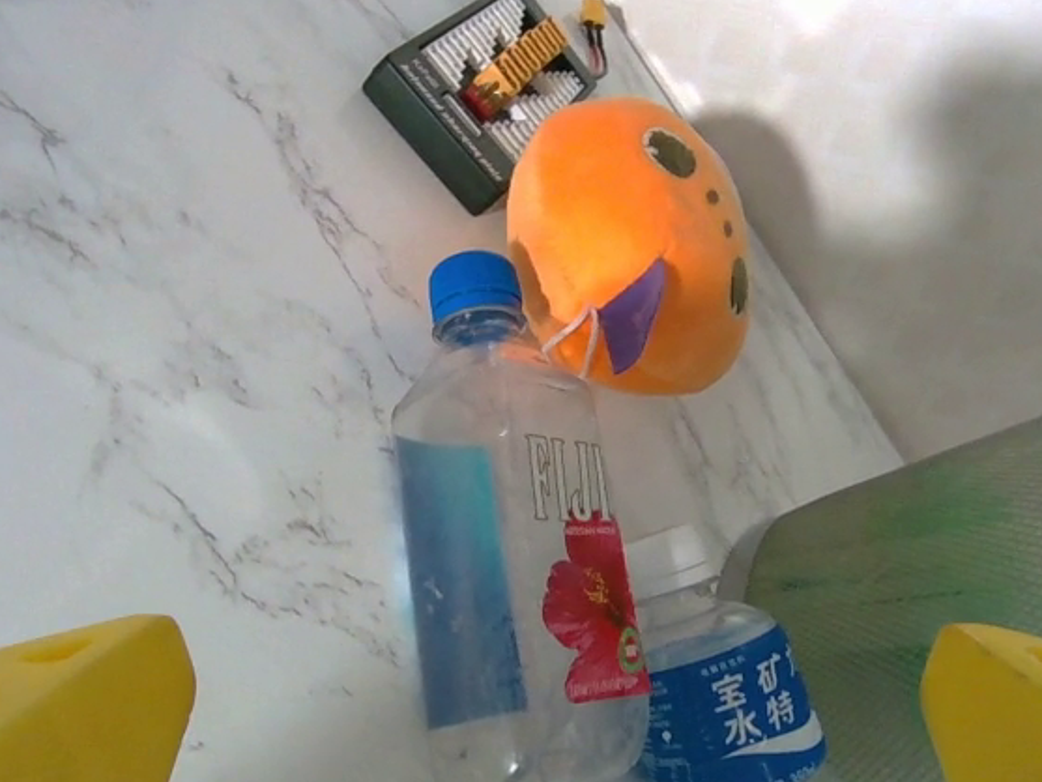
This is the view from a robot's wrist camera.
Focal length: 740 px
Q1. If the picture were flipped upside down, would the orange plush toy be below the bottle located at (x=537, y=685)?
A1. yes

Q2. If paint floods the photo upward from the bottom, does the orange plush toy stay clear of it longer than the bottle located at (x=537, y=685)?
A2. yes

